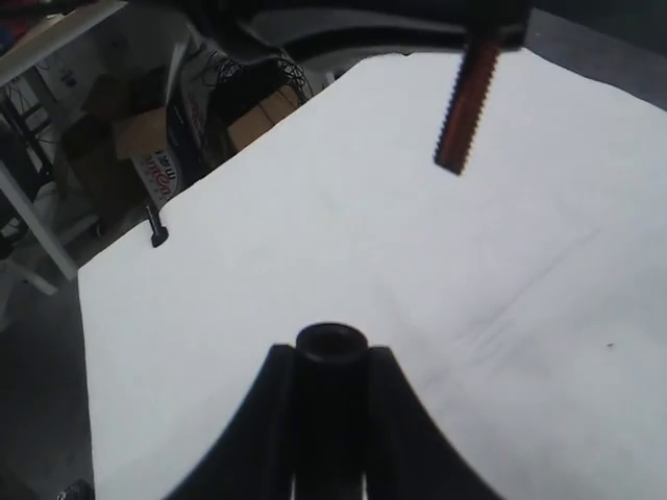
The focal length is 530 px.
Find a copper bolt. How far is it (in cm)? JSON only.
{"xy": [475, 73], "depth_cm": 11.0}
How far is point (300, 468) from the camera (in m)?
0.104
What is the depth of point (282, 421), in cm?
9.3
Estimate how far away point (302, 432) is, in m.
0.103
